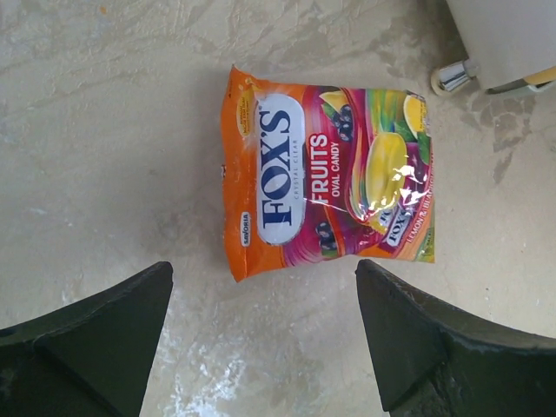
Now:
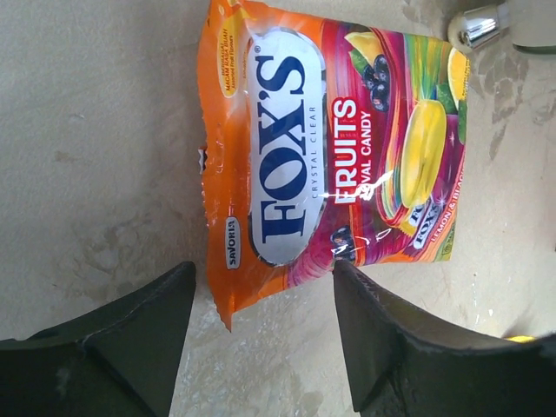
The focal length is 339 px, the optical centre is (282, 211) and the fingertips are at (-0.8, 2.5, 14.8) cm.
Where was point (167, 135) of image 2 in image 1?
[209, 161]
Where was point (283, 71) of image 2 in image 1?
[276, 119]
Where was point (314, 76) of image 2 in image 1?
[296, 121]
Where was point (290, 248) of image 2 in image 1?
[283, 233]
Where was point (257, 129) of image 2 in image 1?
[260, 155]
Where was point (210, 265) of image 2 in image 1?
[229, 242]
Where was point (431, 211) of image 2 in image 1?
[400, 216]
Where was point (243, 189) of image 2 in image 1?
[253, 193]
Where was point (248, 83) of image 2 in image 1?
[255, 128]
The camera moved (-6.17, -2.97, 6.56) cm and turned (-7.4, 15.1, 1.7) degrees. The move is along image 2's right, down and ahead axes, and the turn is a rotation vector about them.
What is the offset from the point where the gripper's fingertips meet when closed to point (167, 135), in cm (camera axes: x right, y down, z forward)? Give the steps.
Same point in image 1: (209, 161)
Lens distortion: small
Without the rotation = (209, 161) rotated by (7.4, -15.1, -1.7) degrees = (101, 111)
Disparity in x = 101 - 167 = -66 px
Pixels from centre = 101 - 282 = -181 px
Depth = (focal length * move right - pixels from centre * move ahead) / disparity = (339 * (-6.17) - (-181) * 6.56) / (-66) = (-2091.63 - (-1187.36)) / (-66) = -904.27 / (-66) = 13.7 cm
Right of the camera = (x - centre x) * depth / focal length = (167 - 282) * 13.7 / 339 = -4.6 cm
Down from the camera = (y - centre y) * depth / focal length = (135 - 211) * 13.7 / 339 = -3.1 cm
From the fingertips = (right, down, depth) - fingertips = (-4.6, -3.1, 13.7) - (-0.8, 2.5, 14.8) = (-3.8, -5.6, -1.1) cm
Would the fingertips close on that exact spot? no
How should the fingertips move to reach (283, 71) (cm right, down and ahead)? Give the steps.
Same point in image 1: (276, 119)
Lens distortion: small
Without the rotation = (276, 119) rotated by (7.4, -15.1, -1.7) degrees = (178, 66)
Disparity in x = 178 - 283 = -105 px
Pixels from centre = 178 - 282 = -104 px
Depth = (focal length * move right - pixels from centre * move ahead) / disparity = (339 * (-6.17) - (-104) * 6.56) / (-105) = (-2091.63 - (-682.24)) / (-105) = -1409.39 / (-105) = 13.4 cm
Right of the camera = (x - centre x) * depth / focal length = (283 - 282) * 13.4 / 339 = 0.0 cm
Down from the camera = (y - centre y) * depth / focal length = (71 - 211) * 13.4 / 339 = -5.5 cm
From the fingertips = (right, down, depth) - fingertips = (0.0, -5.5, 13.4) - (-0.8, 2.5, 14.8) = (0.8, -8.0, -1.4) cm
Would the fingertips close on that exact spot? no
